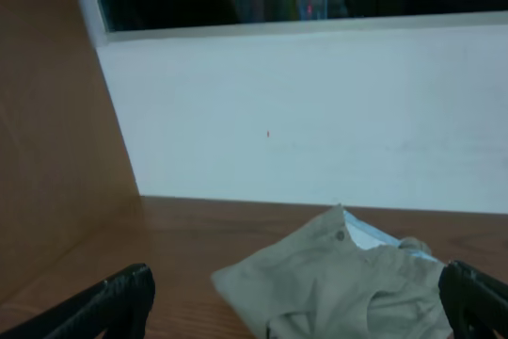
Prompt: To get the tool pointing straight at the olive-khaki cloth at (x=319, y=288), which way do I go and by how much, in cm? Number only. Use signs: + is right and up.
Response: [+2.8, -24.4]

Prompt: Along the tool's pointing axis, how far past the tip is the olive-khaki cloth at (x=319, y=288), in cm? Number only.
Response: 22.1

